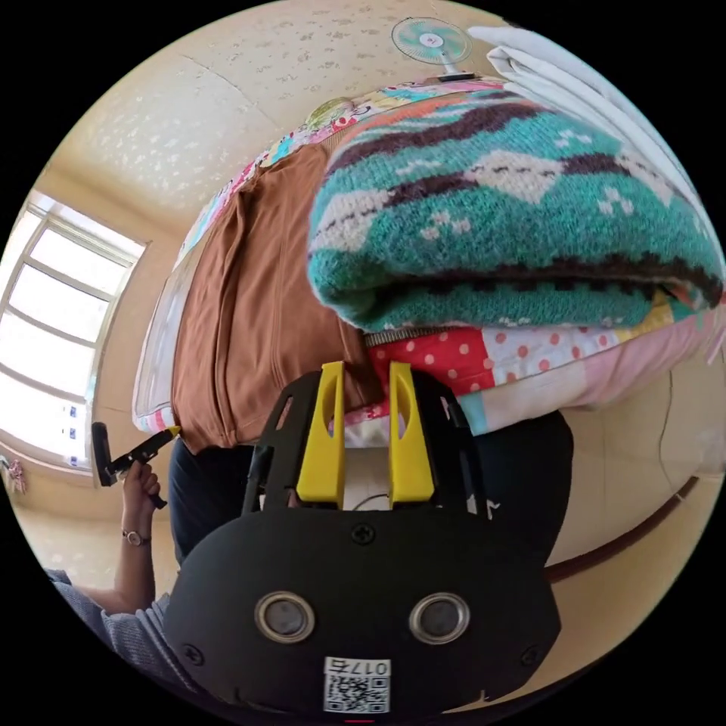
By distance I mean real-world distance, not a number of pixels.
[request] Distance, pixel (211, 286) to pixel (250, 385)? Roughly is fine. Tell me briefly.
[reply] Straight line: 322 millimetres.
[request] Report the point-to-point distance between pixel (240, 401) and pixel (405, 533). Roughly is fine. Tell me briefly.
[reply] Close to 267 millimetres.
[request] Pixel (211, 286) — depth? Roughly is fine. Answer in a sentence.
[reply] It's 389 millimetres away.
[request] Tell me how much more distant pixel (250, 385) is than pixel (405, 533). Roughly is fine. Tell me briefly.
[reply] by 200 millimetres
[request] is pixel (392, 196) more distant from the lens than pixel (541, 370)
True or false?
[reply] false
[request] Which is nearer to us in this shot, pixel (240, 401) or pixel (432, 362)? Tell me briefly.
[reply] Going with pixel (432, 362).
